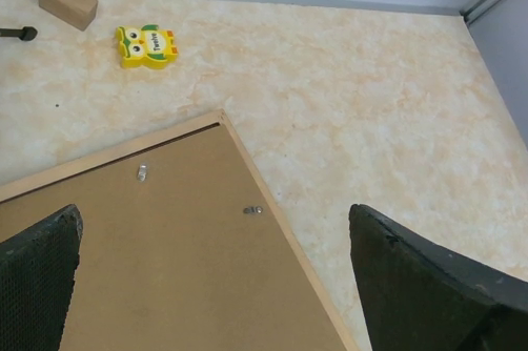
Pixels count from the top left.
[request] Ignore everything else; how wide is the owl toy at x=147, y=47? Round it. Say it as you would aloud.
[reply] Seven centimetres.
[request] What's the distance to the owl toy at x=147, y=47 from the camera position? Round it. Say it as you would aloud.
[reply] Fifty-five centimetres.
